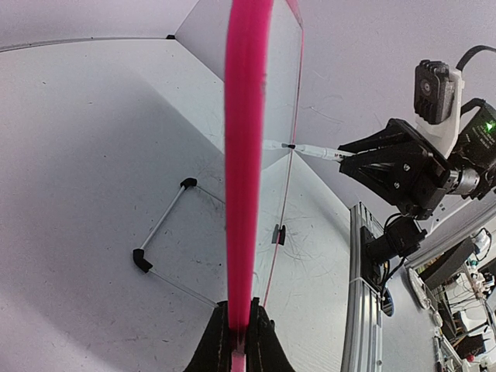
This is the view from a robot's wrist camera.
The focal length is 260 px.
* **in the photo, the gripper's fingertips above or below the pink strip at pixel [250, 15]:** below
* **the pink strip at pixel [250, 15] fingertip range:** 97 mm
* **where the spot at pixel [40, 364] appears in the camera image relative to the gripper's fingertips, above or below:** below
